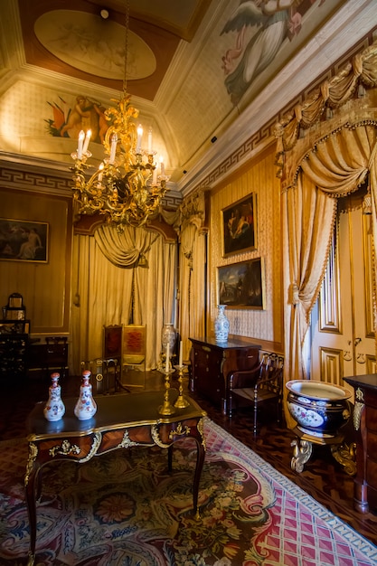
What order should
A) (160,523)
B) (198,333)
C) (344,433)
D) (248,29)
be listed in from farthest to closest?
(198,333) > (248,29) > (344,433) > (160,523)

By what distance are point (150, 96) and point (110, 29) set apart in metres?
1.61

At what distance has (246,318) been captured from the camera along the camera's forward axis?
16.0 ft

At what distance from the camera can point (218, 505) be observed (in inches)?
87.2

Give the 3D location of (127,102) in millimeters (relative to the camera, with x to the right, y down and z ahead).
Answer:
(-824, -2419, 3846)

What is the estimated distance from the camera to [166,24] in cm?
445

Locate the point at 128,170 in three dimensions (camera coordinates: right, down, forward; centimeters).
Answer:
(-77, -146, 371)

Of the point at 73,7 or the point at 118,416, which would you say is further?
the point at 73,7

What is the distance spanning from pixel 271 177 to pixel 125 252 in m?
4.13

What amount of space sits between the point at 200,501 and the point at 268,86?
4.93 m

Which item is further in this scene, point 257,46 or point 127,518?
point 257,46

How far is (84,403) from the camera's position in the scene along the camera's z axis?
2098 millimetres

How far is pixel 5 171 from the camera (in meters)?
6.34

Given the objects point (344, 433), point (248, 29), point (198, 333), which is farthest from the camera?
point (198, 333)

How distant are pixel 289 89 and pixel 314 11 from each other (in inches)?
30.7

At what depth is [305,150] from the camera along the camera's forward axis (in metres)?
3.48

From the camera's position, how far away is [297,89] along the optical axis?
3822 mm

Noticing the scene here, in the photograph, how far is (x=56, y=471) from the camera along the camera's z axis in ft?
8.95

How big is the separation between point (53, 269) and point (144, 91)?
4.35m

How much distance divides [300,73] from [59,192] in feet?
18.0

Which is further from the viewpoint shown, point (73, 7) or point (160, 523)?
point (73, 7)

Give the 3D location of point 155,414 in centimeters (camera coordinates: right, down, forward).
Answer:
(-26, 101, 221)

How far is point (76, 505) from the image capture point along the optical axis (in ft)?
7.30
